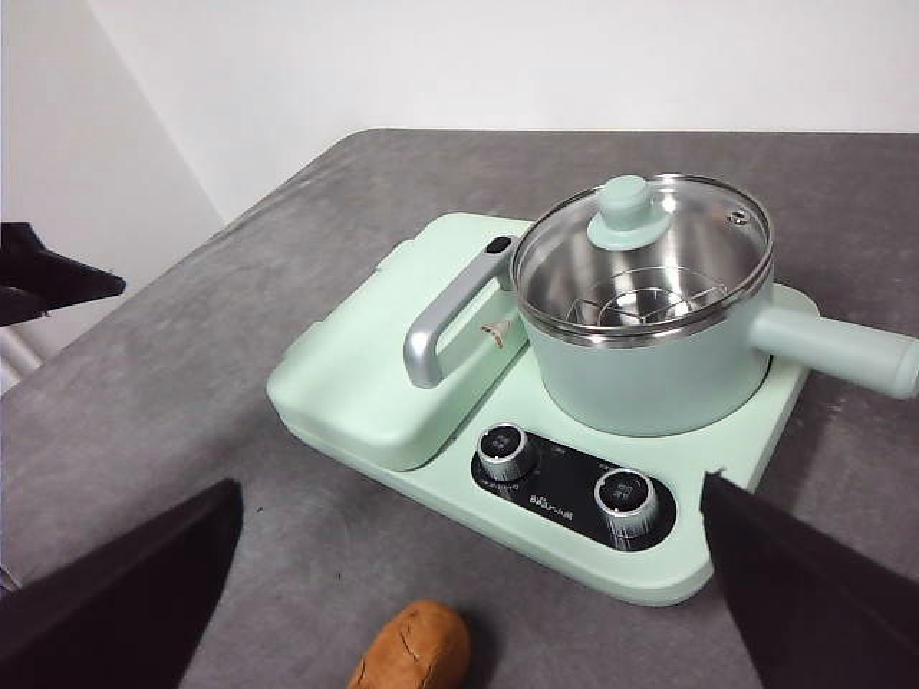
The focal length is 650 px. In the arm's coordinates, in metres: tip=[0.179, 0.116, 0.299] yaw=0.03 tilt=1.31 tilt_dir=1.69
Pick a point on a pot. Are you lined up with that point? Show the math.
Pot: pixel (645, 366)
Going straight down, the gripper lands: below the image
Gap right in the image ≈ 0.051 m
Gap up in the image ≈ 0.203 m
Image right, in the arm's axes = (cos(yaw), sin(yaw)) = (cos(0.03), sin(0.03)) = (1.000, 0.030)
Image up, in the arm's axes = (-sin(yaw), cos(yaw)) = (-0.030, 1.000)
Move = gap right · image right + gap up · image up = 0.051 · (1.000, 0.030) + 0.203 · (-0.030, 1.000) = (0.045, 0.205) m
New position = tip + move = (0.179, 0.116) + (0.045, 0.205) = (0.224, 0.321) m
Length of the move = √(0.045² + 0.205²) = 0.210 m
Lined up (within 0.02 m)? 0.210 ≥ 0.02, so no
